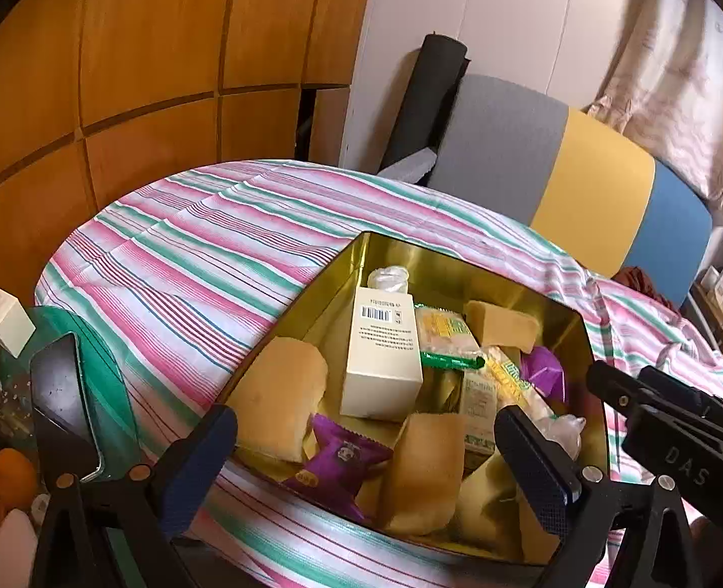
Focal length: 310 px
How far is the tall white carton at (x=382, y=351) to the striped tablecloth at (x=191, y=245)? around 29.9 centimetres
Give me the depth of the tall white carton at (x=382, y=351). around 20.6 centimetres
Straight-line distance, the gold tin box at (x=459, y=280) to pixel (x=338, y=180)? around 33.3 centimetres
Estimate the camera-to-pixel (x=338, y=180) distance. around 55.6 centimetres
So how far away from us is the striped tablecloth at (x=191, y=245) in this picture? around 35.8 centimetres
